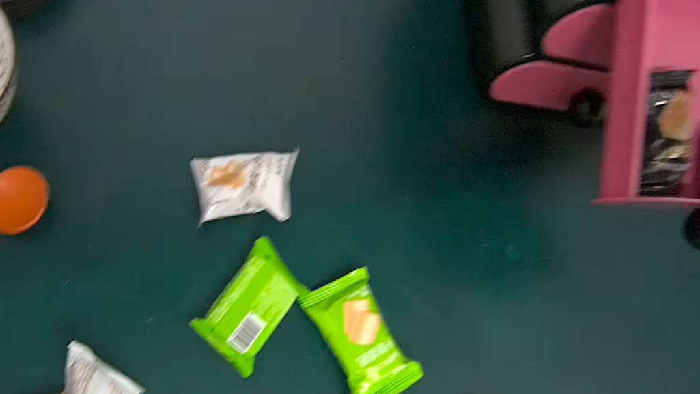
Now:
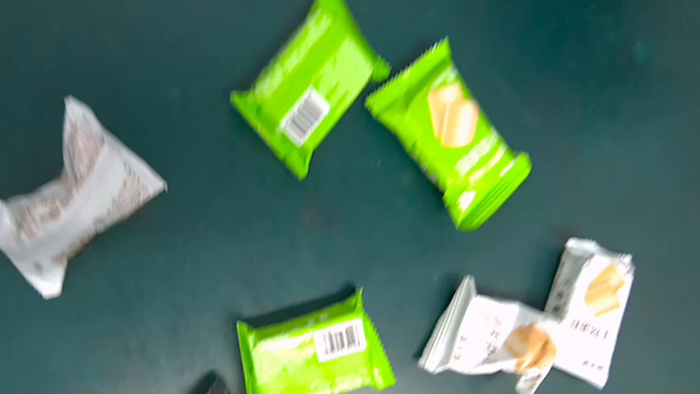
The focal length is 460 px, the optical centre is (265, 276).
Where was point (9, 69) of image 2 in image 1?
[30, 316]
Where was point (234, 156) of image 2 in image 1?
[195, 364]
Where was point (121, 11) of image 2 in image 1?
[112, 268]
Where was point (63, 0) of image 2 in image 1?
[72, 265]
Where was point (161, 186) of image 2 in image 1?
[139, 392]
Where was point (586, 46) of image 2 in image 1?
[467, 255]
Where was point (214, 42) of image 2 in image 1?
[180, 282]
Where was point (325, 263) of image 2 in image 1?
out of view
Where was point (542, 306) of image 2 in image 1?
out of view
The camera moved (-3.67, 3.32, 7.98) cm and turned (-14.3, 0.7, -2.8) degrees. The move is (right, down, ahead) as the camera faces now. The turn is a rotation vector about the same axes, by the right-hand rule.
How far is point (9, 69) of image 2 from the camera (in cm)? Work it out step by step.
In image 1: (30, 316)
Lens distortion: small, but non-square pixels can throw off triangulation
Estimated depth: about 21.5 cm
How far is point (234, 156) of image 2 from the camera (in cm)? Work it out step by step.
In image 1: (195, 364)
Lens distortion: small, but non-square pixels can throw off triangulation
Estimated depth: about 23.9 cm
